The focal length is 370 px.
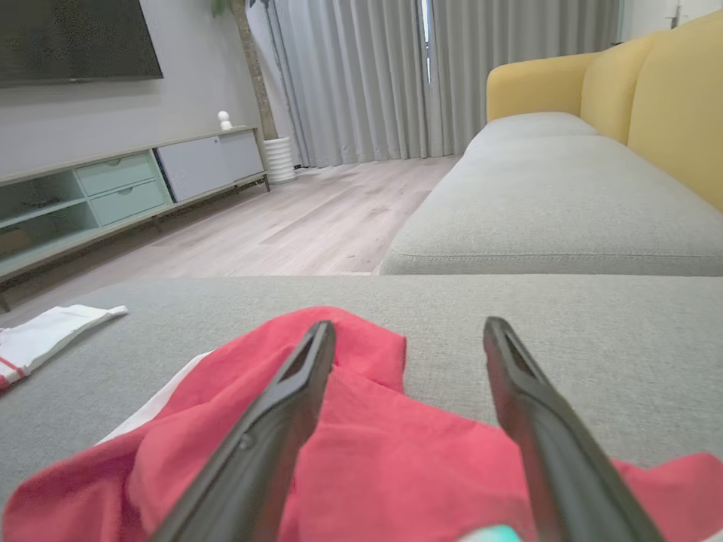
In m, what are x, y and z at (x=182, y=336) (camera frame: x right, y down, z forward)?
(-0.169, 0.063, 0.370)

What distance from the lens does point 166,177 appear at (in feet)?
7.566

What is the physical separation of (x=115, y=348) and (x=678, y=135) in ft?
3.749

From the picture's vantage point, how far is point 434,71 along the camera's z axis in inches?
130.04

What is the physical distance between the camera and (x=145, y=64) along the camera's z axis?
2.495 metres

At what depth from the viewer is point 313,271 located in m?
1.470

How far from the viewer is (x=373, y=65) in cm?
347.9

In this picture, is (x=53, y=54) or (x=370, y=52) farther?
(x=370, y=52)

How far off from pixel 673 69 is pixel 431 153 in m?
2.782

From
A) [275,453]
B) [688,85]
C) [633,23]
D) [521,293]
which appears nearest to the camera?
[275,453]

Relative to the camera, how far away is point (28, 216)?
68.76 inches

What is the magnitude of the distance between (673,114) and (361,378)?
1.111 meters

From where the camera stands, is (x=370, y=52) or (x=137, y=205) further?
(x=370, y=52)

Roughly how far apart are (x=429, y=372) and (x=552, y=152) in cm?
97.8

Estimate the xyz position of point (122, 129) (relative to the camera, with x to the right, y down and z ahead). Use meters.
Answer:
(-1.443, -0.853, 2.462)

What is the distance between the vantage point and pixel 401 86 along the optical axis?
11.344 ft

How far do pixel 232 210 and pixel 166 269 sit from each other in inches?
40.59

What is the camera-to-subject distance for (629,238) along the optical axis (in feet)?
1.614

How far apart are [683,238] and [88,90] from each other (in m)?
2.845

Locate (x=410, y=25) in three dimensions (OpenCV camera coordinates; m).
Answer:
(0.416, -2.068, 3.244)

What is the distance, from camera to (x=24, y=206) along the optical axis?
1.953 m

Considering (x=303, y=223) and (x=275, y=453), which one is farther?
(x=303, y=223)

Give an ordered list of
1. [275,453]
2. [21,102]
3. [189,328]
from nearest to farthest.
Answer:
[275,453] → [189,328] → [21,102]
